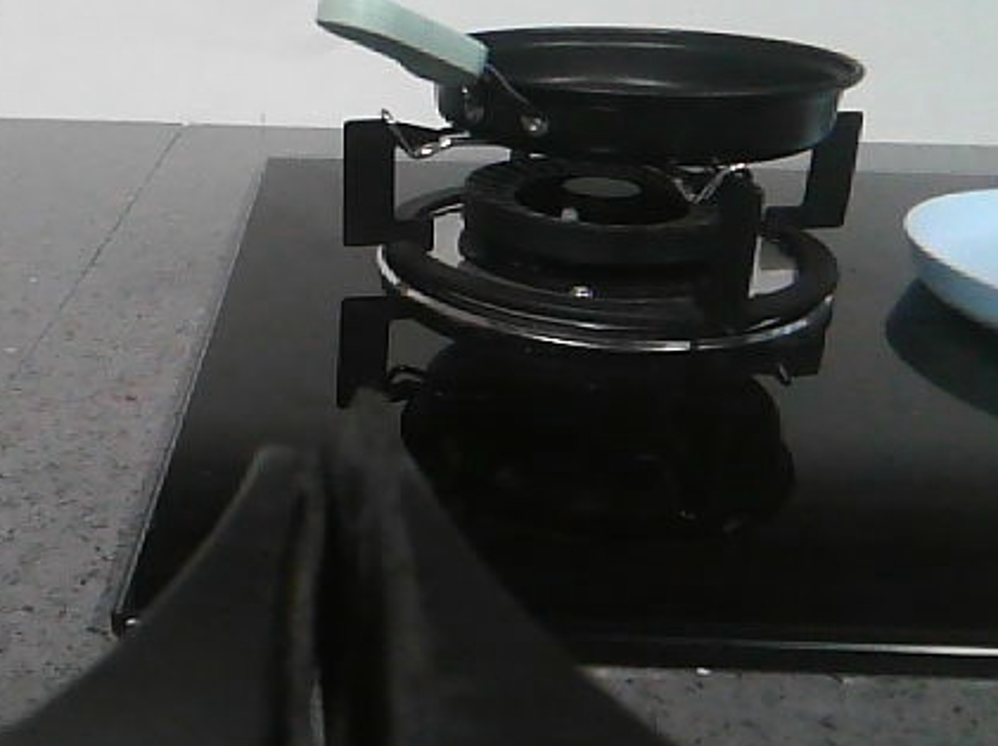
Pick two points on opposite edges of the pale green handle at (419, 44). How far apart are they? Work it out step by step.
True span ~ 5.9 cm
Edge pixels: (321, 0), (485, 75)
Span in the image = sqrt((485 - 321)**2 + (75 - 0)**2) = 180 px
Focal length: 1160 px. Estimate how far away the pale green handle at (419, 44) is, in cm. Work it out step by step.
Distance from the camera = focal length * true span / span in the image = 1160 * 5.9 / 180 = 38.0 cm
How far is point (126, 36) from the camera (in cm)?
72.0
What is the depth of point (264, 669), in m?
0.076
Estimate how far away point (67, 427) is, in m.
0.349
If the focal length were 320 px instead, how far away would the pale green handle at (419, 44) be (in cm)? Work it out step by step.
Distance from the camera = focal length * true span / span in the image = 320 * 5.9 / 180 = 10.5 cm
